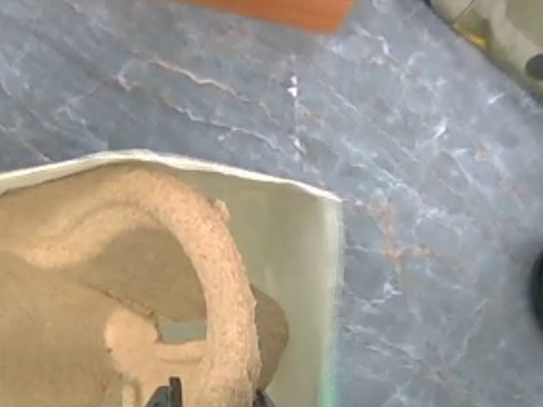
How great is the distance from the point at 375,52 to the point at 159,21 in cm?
12.9

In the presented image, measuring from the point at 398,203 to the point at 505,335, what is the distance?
3.95 inches

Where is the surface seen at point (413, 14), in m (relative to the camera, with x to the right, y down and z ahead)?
(0.085, -0.113, 0.475)

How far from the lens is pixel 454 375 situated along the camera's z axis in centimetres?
43.3

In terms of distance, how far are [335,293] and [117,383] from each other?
270 mm

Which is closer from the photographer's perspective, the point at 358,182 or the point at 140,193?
the point at 140,193

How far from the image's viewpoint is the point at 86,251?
160mm

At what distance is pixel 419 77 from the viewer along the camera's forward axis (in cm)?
46.7

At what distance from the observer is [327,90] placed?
45.5cm

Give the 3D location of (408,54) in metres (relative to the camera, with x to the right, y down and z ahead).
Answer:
(0.081, -0.088, 0.469)

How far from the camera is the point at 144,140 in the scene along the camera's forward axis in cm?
42.8

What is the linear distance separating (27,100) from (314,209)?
17.3cm

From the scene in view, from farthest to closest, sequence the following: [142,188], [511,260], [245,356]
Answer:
[511,260] → [142,188] → [245,356]

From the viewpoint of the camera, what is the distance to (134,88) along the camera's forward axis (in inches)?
17.05

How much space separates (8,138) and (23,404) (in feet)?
0.882

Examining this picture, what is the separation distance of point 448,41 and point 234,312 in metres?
0.392

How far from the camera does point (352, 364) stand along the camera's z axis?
0.423 metres

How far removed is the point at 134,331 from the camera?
161 mm

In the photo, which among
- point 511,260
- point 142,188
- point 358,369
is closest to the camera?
point 142,188

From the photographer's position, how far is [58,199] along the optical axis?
0.160 metres

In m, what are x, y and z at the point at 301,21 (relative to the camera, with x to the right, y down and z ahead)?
(0.016, -0.104, 0.452)

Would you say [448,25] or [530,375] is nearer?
[530,375]

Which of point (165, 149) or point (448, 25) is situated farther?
point (448, 25)
